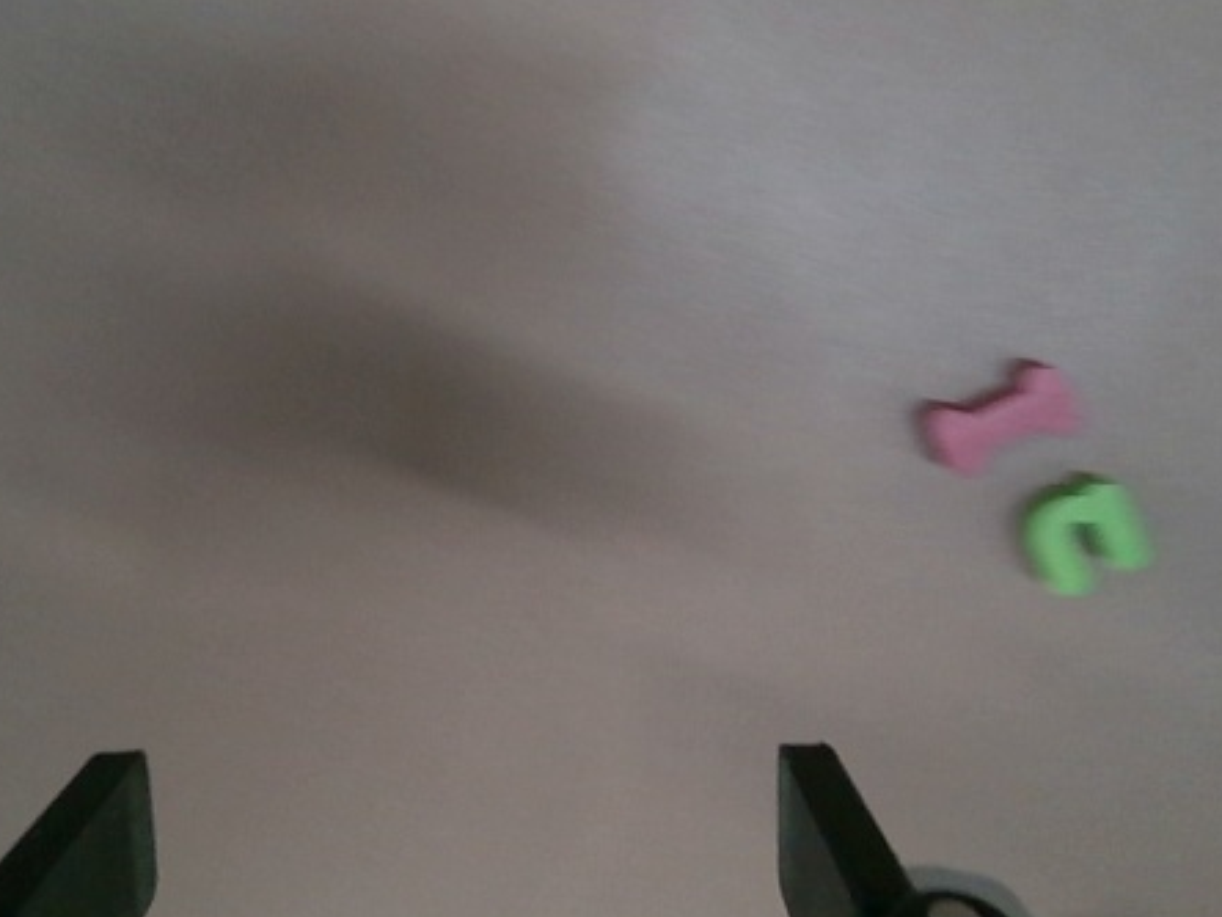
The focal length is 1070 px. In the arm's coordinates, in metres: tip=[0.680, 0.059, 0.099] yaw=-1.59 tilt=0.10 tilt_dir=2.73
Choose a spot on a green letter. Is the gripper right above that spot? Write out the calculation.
Green letter: pixel (1083, 532)
Going straight down, the gripper lands at: (505, 528)
Gap right in the picture ≈ 0.142 m
Gap up in the picture ≈ -0.001 m
Picture right, in the arm's axes = (cos(yaw), sin(yaw)) = (cos(-1.59), sin(-1.59)) = (-0.019, -1.000)
Picture up, in the arm's axes = (-sin(yaw), cos(yaw)) = (1.000, -0.019)
Move = gap right × picture right + gap up × picture up = 0.142 × (-0.019, -1.000) + (-0.001) × (1.000, -0.019) = (-0.004, -0.142) m
Goal = tip + move = (0.680, 0.059) + (-0.004, -0.142) = (0.676, -0.083) m
Distance to move = √((-0.004)² + (-0.142)²) = 0.142 m
Lined up (within 0.02 m)? 0.142 ≥ 0.02, so no
